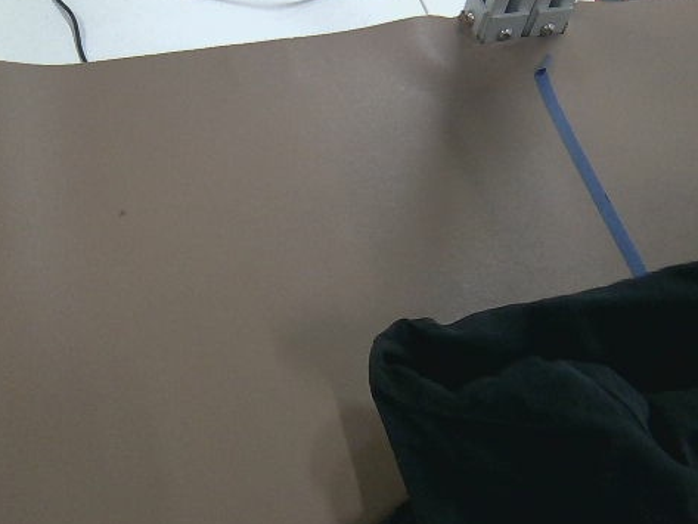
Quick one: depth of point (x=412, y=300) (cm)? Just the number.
37.2

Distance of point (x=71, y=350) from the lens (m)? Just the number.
0.335

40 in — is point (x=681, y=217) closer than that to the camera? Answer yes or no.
Yes

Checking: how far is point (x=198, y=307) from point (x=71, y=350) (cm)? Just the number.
6.5

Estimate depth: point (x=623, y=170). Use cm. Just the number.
43.4

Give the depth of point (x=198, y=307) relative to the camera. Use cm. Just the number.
35.4

